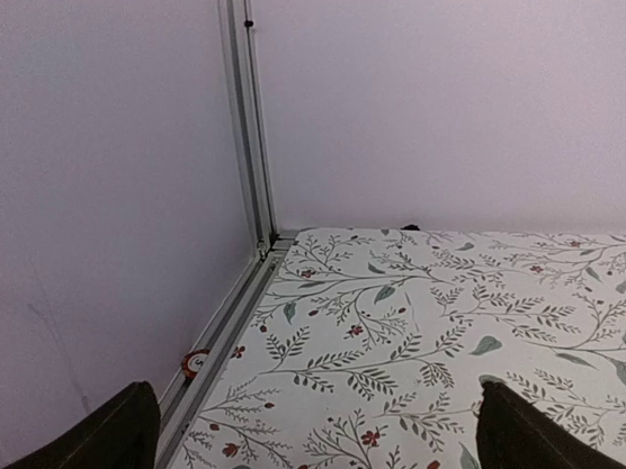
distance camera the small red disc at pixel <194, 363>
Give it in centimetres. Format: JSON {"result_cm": 34.6}
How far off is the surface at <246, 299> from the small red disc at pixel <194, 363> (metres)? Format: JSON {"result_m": 0.100}
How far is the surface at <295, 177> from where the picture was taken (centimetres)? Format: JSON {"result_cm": 51.9}
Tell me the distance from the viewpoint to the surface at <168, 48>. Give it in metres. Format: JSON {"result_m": 0.314}
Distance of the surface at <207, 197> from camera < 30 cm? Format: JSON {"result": false}
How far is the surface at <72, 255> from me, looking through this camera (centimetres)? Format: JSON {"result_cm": 22.9}
